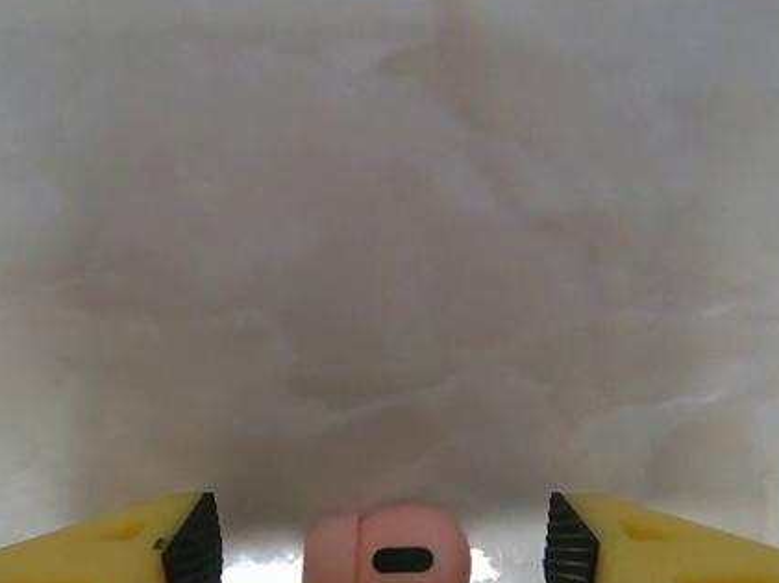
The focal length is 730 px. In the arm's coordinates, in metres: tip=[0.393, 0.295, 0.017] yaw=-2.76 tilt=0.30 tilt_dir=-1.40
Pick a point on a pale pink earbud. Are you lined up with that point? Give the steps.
Pale pink earbud: pixel (395, 565)
Going straight down, the gripper lands at: (386, 529)
Gap right in the picture ≈ 0.000 m
Gap up in the picture ≈ -0.002 m
Picture right, in the arm's axes = (cos(yaw), sin(yaw)) = (cos(-2.76), sin(-2.76)) = (-0.928, -0.372)
Picture up, in the arm's axes = (-sin(yaw), cos(yaw)) = (0.372, -0.928)
Move = gap right * picture right + gap up * picture up = 0.000 * (-0.928, -0.372) + (-0.002) * (0.372, -0.928) = (-0.001, 0.002) m
Target = tip + move = (0.393, 0.295) + (-0.001, 0.002) = (0.392, 0.297) m
Distance to move = sqrt((-0.001)^2 + 0.002^2) = 0.002 m
Lined up (within 0.02 m)? 0.002 < 0.02, so yes
